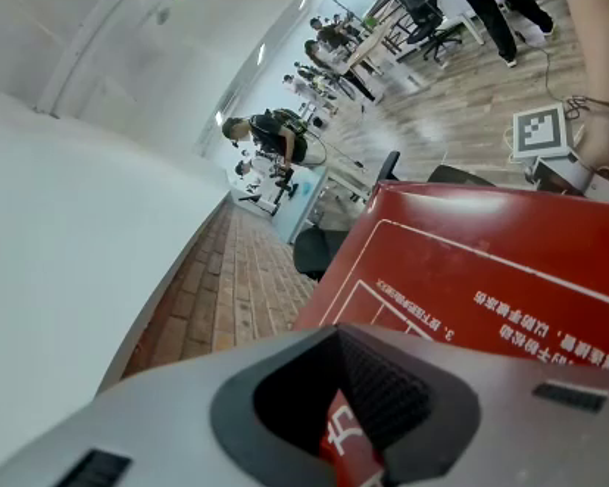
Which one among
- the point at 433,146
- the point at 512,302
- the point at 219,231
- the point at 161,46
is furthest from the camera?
the point at 161,46

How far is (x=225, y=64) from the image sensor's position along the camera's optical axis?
97.03 inches

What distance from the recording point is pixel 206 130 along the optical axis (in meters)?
2.961

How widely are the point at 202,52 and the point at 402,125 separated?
2861 millimetres

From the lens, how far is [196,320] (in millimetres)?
538

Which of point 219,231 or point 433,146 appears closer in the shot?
point 219,231

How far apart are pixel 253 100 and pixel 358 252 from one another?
4038 mm

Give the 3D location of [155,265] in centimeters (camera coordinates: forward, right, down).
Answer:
(40.6, -29.6, 4.9)

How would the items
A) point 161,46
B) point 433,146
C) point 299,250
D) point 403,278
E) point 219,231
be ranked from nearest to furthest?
point 403,278, point 299,250, point 219,231, point 433,146, point 161,46

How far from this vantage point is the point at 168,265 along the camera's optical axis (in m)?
0.435

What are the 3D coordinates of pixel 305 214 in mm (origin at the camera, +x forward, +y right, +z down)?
(2083, 4, -279)

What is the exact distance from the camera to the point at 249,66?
111.85 inches

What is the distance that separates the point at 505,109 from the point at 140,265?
7.527 ft

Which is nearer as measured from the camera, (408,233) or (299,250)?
(408,233)

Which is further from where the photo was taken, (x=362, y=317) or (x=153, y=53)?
(x=153, y=53)

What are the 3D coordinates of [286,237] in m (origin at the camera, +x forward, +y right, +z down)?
(2.127, -0.178, -0.055)

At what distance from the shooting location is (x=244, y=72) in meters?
2.880

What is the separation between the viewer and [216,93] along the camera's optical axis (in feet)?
8.666

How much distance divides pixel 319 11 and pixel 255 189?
3.331 metres

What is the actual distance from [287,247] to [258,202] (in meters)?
1.333

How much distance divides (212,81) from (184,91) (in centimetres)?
41.4

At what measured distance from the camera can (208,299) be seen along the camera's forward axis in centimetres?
65.3

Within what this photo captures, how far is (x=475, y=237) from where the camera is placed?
0.282 feet
